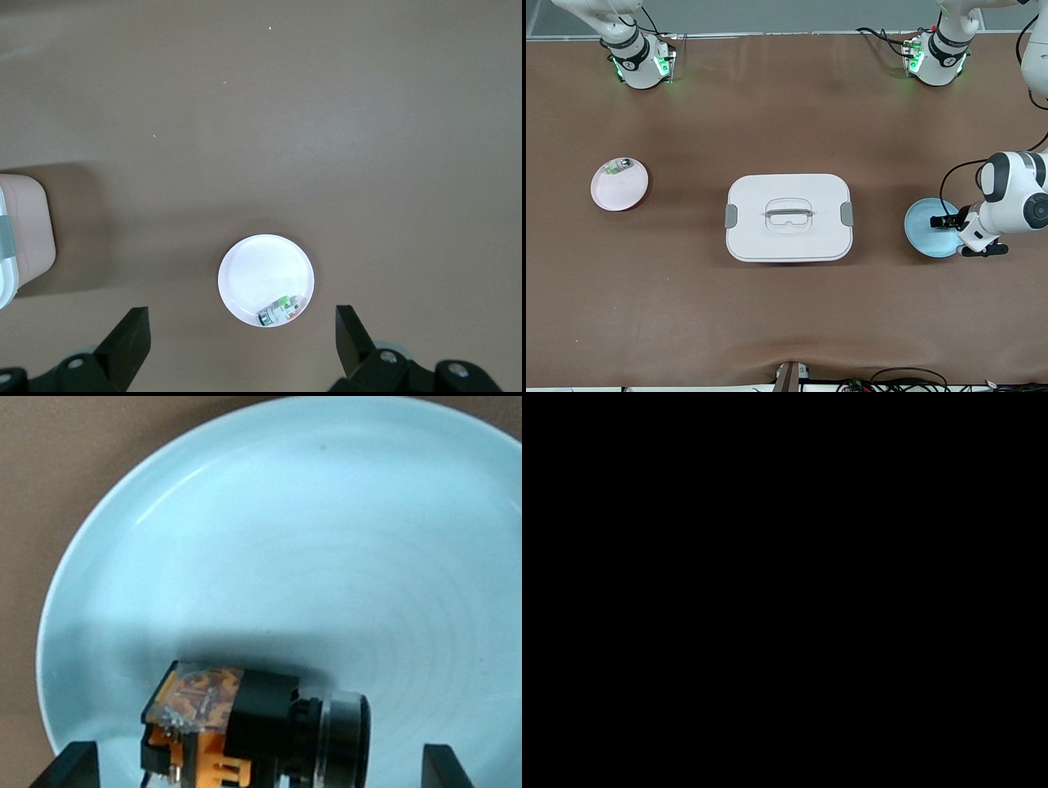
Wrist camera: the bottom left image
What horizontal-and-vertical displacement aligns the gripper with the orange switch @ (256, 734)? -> Left 0.1 cm, up 1.3 cm.
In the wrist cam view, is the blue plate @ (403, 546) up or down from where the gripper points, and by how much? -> Up 6.7 cm.
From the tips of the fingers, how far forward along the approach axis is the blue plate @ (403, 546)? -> 1.9 cm.
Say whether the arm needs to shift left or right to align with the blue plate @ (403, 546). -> Right.
